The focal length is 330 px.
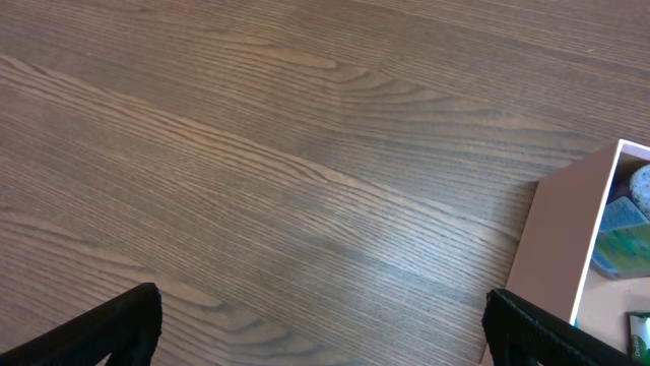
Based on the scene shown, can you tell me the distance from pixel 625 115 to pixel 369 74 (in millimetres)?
266

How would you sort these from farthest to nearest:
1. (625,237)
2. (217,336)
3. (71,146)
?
(71,146), (217,336), (625,237)

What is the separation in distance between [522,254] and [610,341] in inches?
3.90

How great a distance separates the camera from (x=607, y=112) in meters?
0.34

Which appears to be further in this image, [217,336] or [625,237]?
[217,336]

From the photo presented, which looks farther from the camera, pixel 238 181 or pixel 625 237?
pixel 238 181

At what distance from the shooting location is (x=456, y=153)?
338mm

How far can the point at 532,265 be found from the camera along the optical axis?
26.9cm

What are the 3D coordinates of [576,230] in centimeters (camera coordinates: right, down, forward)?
(17.6, 3.2, 23.0)

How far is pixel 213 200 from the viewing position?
1.128 ft

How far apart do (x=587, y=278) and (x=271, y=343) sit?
29.3 cm

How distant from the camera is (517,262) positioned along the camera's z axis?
0.30 m

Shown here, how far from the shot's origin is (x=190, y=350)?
1.008 feet

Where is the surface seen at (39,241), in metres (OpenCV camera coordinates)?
(-0.307, 0.061, 0.348)

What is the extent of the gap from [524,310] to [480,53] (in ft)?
1.18

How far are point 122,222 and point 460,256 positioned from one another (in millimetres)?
346

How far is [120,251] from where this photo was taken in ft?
1.11

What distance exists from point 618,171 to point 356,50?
10.63 inches

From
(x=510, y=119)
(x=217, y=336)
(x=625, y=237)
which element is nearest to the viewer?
(x=625, y=237)

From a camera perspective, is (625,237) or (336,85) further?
(336,85)

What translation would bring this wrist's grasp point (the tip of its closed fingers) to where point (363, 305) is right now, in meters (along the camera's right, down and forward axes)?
(0.035, 0.079, 0.210)

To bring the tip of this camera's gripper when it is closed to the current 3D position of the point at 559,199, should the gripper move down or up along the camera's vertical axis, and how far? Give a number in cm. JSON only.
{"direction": "up", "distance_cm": 2.1}

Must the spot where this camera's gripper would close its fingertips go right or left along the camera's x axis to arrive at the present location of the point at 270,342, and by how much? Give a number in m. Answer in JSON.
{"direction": "left", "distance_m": 0.051}

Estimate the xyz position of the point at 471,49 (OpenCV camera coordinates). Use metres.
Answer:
(0.164, -0.152, 0.370)

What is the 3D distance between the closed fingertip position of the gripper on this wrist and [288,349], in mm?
239

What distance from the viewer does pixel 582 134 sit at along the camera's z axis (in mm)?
333

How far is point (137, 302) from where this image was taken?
8.3 centimetres
